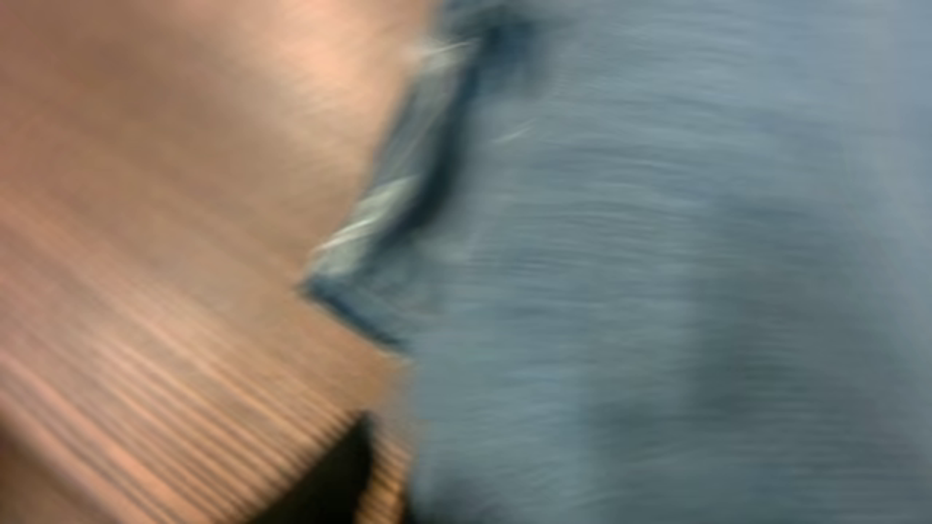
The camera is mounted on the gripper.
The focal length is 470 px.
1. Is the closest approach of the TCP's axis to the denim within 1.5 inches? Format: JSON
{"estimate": false}
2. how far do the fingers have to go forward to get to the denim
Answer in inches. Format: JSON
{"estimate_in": 4.3}
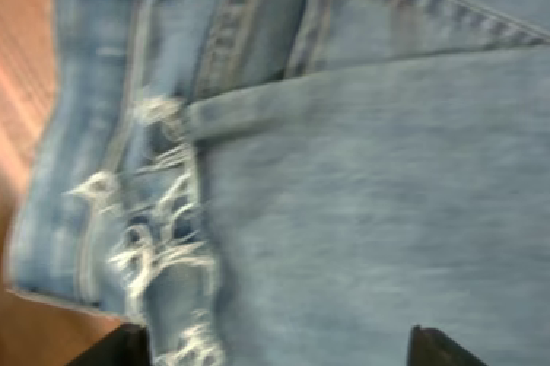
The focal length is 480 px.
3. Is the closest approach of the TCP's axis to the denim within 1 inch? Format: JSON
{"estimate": false}
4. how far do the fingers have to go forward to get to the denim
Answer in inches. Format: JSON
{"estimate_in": 5.6}
